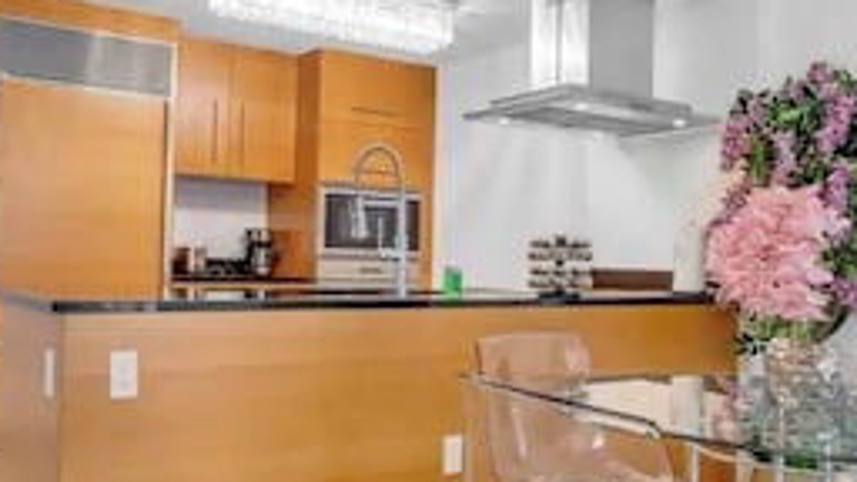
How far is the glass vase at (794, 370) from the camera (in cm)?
231.8
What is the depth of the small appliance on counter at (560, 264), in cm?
390.9
